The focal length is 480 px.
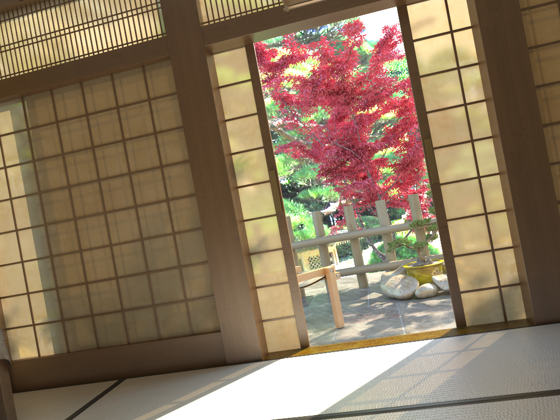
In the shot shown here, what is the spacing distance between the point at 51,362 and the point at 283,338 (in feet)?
5.90

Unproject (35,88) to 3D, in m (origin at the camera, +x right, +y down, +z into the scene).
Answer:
(-1.83, -0.91, 3.63)

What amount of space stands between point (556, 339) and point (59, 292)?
340 centimetres

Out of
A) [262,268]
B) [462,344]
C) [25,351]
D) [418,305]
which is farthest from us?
[418,305]

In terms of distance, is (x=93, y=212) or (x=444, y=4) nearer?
(x=444, y=4)

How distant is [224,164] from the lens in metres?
3.38

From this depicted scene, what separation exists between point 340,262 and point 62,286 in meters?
6.50

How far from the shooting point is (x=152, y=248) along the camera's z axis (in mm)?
3589

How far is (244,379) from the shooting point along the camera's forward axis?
9.92 ft

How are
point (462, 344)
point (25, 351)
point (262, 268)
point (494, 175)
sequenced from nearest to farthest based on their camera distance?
point (462, 344) → point (494, 175) → point (262, 268) → point (25, 351)

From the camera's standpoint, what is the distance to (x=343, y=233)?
5.91m

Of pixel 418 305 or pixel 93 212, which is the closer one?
pixel 93 212

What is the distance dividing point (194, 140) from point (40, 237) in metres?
1.48

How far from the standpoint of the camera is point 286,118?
7.01m

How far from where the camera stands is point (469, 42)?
3.26 m

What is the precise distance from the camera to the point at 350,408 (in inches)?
91.2

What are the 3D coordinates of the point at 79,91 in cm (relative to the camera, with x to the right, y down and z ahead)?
(-151, -89, 366)

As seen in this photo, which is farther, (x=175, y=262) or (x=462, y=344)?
(x=175, y=262)

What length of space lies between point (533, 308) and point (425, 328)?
2.96 ft

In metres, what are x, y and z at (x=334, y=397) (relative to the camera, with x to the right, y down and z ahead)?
(0.28, 0.96, 2.47)

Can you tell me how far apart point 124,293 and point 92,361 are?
1.84ft

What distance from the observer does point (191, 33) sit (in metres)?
3.39

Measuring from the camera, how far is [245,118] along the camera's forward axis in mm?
3548
